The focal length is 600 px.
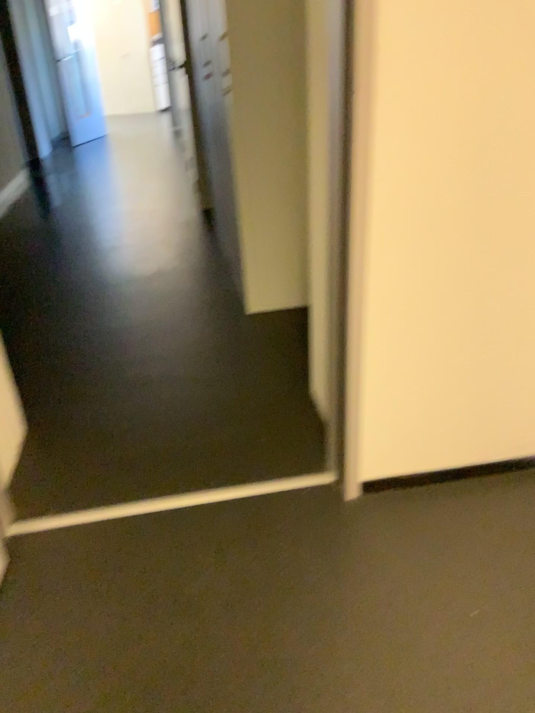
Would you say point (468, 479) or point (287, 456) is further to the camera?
point (287, 456)

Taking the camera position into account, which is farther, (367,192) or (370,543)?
(370,543)

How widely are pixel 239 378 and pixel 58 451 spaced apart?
706 millimetres

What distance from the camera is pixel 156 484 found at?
1.74 meters

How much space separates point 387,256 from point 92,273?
8.11ft

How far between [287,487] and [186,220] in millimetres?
2947

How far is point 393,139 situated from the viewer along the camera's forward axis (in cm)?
123

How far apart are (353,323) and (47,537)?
0.98 meters

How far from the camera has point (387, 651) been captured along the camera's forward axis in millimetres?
1238

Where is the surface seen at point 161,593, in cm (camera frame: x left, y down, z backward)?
(25, 57, -140)

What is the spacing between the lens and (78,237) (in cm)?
414

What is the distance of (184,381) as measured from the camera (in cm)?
228

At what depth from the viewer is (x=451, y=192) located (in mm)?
1308

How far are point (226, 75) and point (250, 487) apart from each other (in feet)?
5.28

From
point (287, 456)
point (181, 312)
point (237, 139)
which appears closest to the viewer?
point (287, 456)

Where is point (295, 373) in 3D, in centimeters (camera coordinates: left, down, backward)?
(-11, 9, -229)

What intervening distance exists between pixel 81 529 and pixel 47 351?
1191 millimetres

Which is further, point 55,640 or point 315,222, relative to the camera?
point 315,222

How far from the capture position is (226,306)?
114 inches

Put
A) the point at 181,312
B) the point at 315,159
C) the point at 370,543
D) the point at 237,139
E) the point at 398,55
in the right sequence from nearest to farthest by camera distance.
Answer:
the point at 398,55 → the point at 370,543 → the point at 315,159 → the point at 237,139 → the point at 181,312

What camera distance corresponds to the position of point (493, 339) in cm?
152

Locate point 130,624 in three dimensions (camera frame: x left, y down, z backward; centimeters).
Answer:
(30, 61, -133)

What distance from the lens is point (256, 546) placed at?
1520mm
